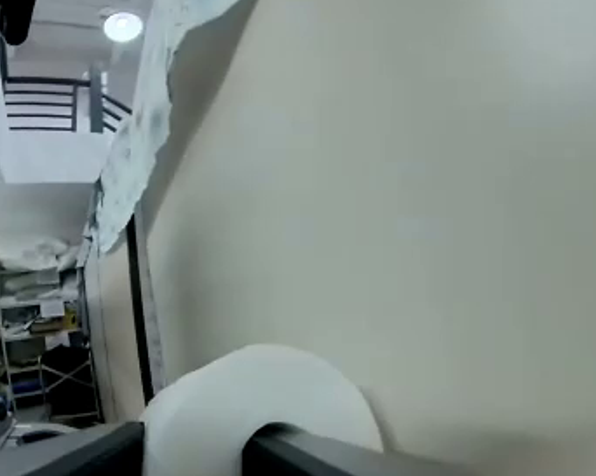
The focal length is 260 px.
[request] Looking at this photo, what's the depth of the toilet paper roll near (229, 448) (metres)? Round it.
[reply] 0.07
[request] Compare the depth of the point at (155, 374) and the point at (396, 121). Which is farther?
[reply] point at (155, 374)
[request] Quick one: the point at (208, 142) or the point at (279, 274), which is farther out from the camera?
[reply] point at (208, 142)
[request] Find the depth of the point at (208, 211). [metres] Round it.
[reply] 0.29
